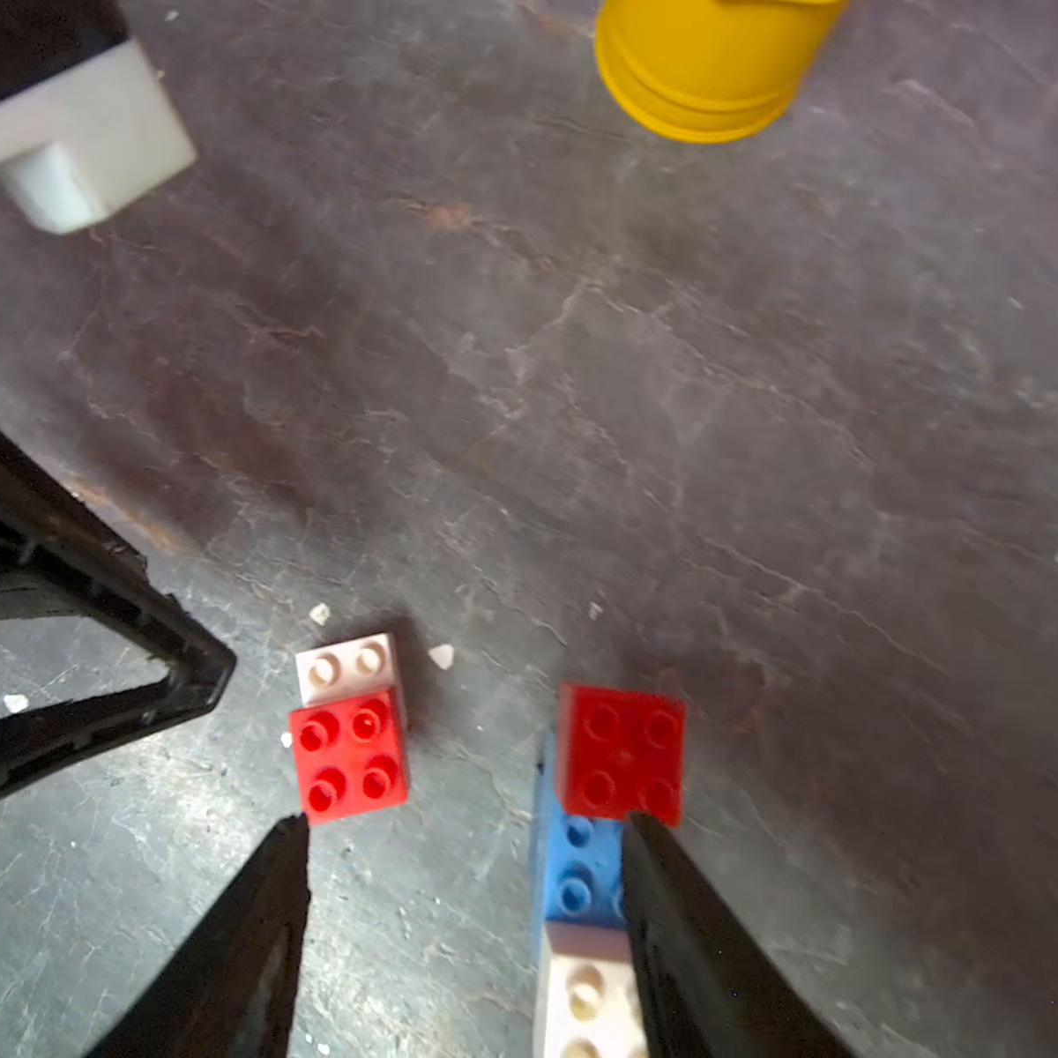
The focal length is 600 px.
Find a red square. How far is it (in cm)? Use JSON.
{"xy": [618, 729], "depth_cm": 16.1}
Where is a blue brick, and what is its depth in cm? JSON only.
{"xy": [577, 846], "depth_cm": 17.3}
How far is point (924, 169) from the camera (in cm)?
25.2
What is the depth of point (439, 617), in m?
0.225
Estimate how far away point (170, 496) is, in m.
0.233
